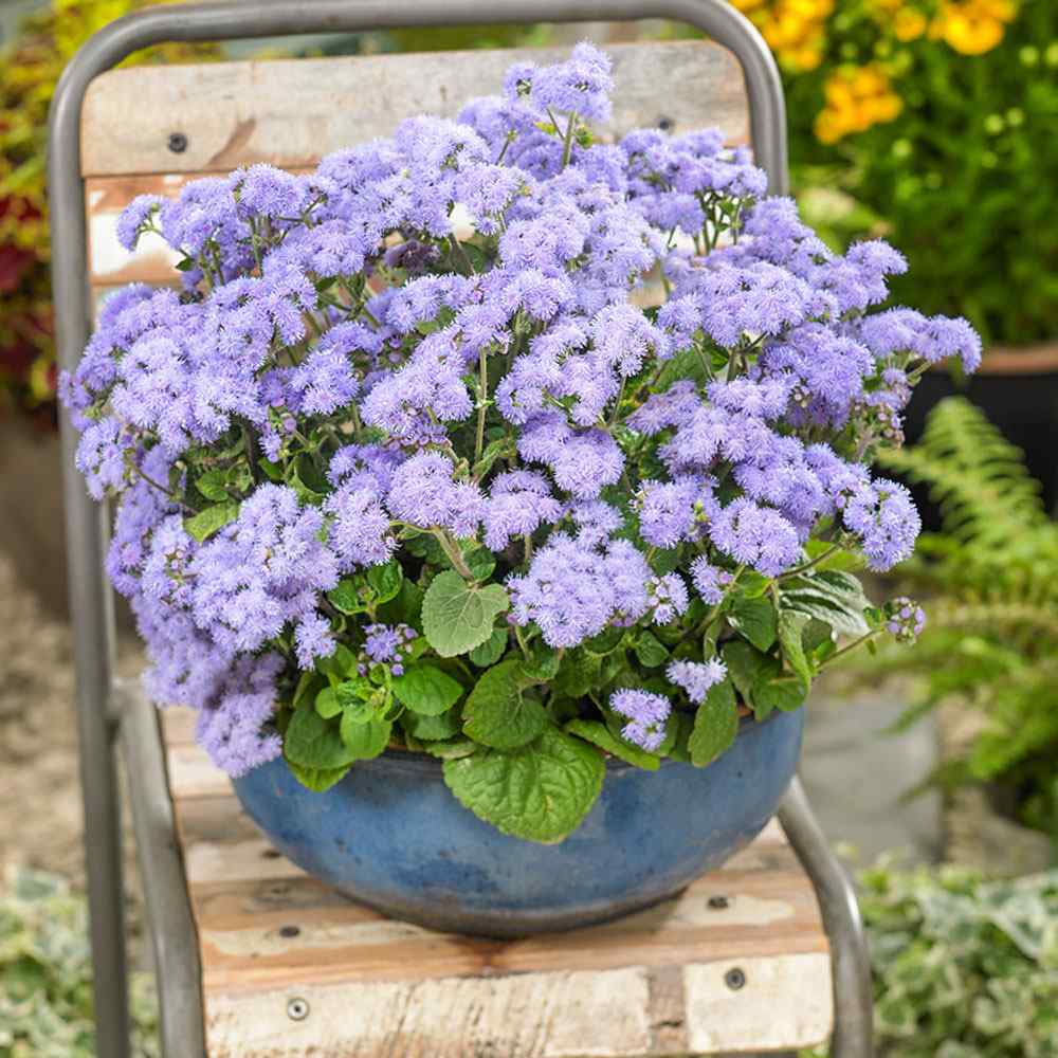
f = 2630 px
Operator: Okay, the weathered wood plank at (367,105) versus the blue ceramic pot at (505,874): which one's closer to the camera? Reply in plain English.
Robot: The weathered wood plank at (367,105) and the blue ceramic pot at (505,874) differ in depth, and the closer of them is the blue ceramic pot.
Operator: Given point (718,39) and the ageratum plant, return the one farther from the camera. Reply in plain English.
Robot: Of point (718,39) and the ageratum plant, the more remote from the camera is point (718,39).
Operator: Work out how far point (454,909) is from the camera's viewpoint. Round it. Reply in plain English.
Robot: The depth of point (454,909) is 1.4m.
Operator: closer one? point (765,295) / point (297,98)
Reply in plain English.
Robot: Between point (765,295) and point (297,98), the one closer to the camera is point (765,295).
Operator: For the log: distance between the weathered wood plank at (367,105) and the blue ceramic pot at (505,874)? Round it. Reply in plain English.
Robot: The weathered wood plank at (367,105) and the blue ceramic pot at (505,874) sit about 0.6m from each other.
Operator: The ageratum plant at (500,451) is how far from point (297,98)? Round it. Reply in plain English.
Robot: As the crow flies, point (297,98) to the ageratum plant at (500,451) is 0.5m.
